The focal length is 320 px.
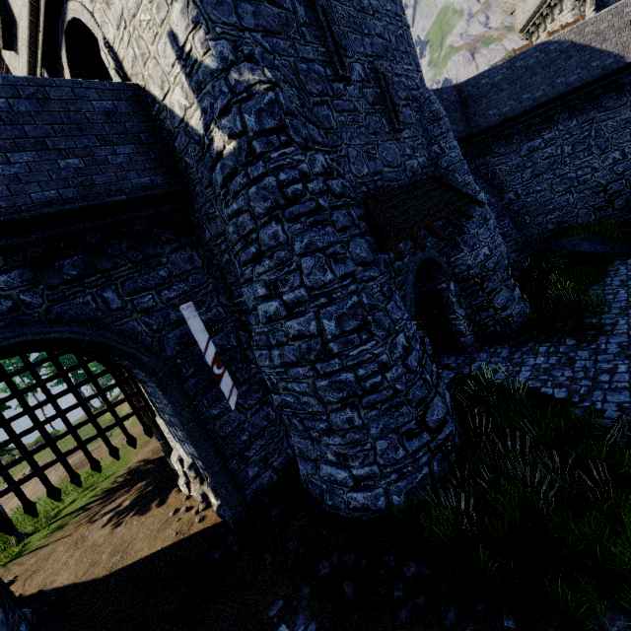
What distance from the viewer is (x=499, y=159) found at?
17266mm

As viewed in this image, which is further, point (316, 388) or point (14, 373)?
point (14, 373)

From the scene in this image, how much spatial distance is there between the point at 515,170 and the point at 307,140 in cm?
1623

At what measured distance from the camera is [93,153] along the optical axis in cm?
673

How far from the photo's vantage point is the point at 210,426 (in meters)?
8.28

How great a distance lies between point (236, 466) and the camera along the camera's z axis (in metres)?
8.64

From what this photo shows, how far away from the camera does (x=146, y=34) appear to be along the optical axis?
6648 mm

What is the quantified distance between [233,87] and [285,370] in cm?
577

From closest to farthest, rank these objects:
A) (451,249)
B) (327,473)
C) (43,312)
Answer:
(43,312) < (327,473) < (451,249)

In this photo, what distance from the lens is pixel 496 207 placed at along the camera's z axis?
17250 millimetres

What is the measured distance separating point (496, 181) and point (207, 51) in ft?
55.9

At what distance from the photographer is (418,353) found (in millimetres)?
7441

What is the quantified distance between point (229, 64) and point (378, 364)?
6520mm

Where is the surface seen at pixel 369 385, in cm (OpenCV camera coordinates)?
(110, 145, 648)

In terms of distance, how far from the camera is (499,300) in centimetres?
1215

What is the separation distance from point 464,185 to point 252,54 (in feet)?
28.7

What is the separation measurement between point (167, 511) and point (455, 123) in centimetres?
2112

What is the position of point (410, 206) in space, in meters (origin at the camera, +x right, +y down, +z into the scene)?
(2.70, -3.09, 8.95)

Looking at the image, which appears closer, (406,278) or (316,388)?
(316,388)

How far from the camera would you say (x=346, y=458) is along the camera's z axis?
7129mm

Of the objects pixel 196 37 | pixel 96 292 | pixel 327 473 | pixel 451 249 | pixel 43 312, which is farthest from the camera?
pixel 451 249

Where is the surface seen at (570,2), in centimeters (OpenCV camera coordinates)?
(1438, -1766, 1780)

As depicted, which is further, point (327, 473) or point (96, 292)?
point (327, 473)
